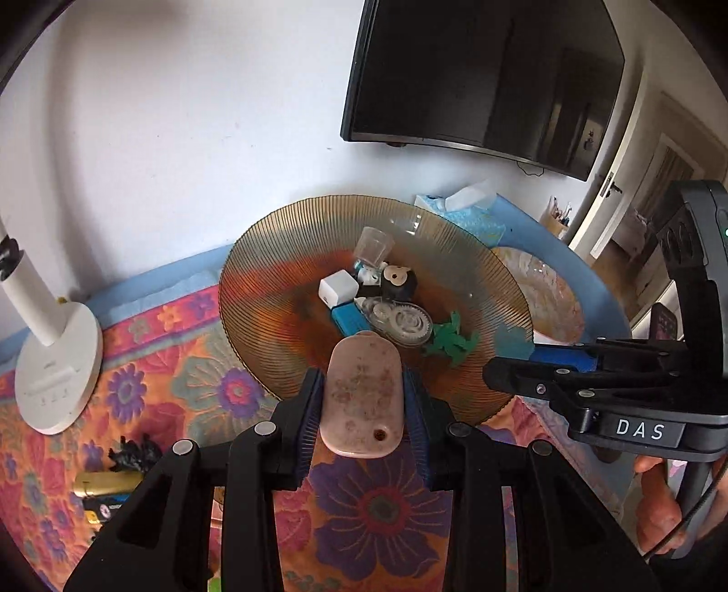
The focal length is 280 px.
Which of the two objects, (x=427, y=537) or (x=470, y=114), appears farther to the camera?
(x=470, y=114)

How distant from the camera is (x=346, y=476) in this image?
0.578 feet

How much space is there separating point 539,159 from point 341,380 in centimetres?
55.7

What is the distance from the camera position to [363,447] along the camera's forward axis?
0.323 ft

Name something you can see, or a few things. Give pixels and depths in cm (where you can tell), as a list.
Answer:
- pale pink oblong case (363,400): 10.7 cm
- gold tube (107,482)
- amber ribbed glass bowl (273,292)
- black toy (132,456)

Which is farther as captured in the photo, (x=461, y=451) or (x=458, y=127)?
(x=458, y=127)

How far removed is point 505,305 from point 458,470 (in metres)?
0.222

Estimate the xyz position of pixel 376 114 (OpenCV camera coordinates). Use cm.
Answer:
(1.4, -17.2, 21.0)

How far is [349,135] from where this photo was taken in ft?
0.708

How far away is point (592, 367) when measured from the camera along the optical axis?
120 millimetres

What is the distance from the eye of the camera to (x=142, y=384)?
0.185 m

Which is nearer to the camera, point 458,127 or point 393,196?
point 458,127

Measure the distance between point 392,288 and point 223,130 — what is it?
0.249 m

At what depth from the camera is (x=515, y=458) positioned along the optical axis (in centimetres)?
6.3

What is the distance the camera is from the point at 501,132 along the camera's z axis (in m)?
0.306

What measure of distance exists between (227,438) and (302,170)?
30.9cm

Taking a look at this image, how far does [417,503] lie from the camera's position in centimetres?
16.7

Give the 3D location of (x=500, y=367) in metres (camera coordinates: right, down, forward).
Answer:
(0.074, 0.033, 0.132)
